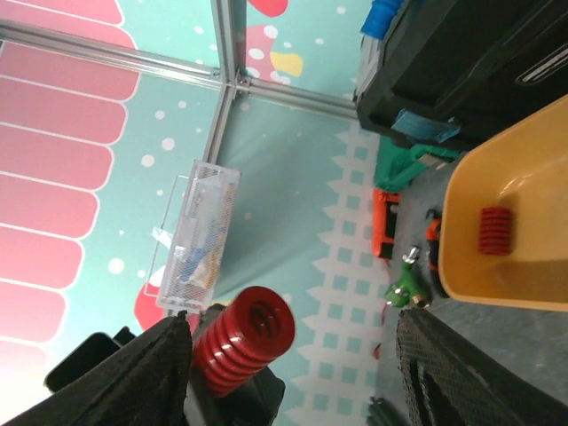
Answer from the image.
Quick check: width of the white basket at 198,244?
[A] 83 millimetres
[B] 48 millimetres

A

